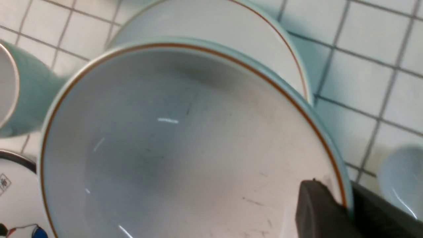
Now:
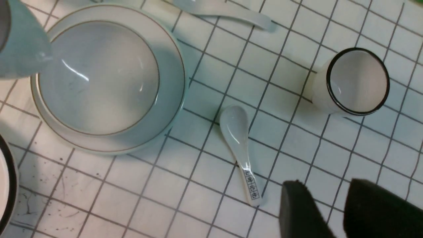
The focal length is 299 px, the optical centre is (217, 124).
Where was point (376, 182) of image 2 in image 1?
out of view
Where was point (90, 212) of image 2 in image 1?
out of view
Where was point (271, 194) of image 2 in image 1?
out of view
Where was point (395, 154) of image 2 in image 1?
out of view
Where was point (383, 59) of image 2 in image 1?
out of view
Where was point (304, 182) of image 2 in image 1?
out of view
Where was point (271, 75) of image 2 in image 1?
out of view
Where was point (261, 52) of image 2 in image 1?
out of view
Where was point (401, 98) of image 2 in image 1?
out of view
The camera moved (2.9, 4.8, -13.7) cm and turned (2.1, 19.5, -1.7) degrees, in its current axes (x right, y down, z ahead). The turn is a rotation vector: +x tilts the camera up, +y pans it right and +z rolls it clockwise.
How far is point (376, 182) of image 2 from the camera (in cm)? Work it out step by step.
Match in image 1: out of view, so can't triangulate
Depth ≈ 40.8 cm
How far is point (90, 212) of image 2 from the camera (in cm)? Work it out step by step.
Match in image 1: out of view, so can't triangulate
Depth ≈ 35.3 cm
